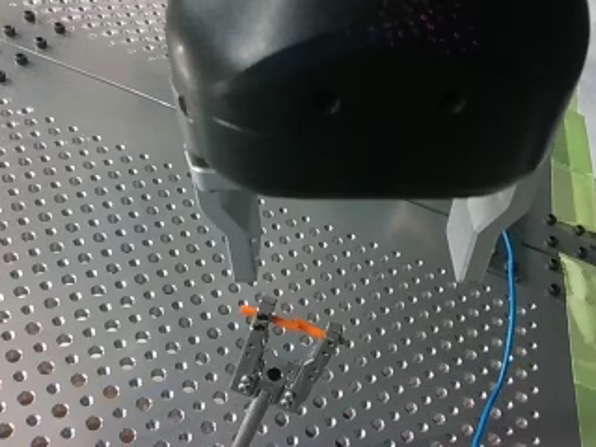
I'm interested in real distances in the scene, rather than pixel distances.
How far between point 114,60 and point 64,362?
307 mm

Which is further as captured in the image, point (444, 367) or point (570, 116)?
point (570, 116)

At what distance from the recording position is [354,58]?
0.073 metres

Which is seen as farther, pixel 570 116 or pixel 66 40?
pixel 570 116

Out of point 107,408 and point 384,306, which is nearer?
point 107,408

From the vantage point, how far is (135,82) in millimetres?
521

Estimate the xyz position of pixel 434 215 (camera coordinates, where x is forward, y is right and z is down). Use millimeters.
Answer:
(506, 123, -8)

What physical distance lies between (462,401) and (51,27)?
0.487 metres

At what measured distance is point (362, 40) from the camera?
71 mm

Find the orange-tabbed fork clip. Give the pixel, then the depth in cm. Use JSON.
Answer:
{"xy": [274, 375], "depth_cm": 23.6}

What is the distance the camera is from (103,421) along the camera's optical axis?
0.321 metres

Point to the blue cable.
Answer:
[509, 347]

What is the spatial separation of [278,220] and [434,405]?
7.18 inches

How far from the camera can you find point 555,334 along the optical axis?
448 mm

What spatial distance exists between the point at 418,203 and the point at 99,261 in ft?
0.902

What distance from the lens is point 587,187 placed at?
593mm

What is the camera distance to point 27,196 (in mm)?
410

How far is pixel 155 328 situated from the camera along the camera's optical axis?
1.199 ft

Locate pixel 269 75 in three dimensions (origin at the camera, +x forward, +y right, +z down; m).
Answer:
(0.075, -0.004, -0.019)
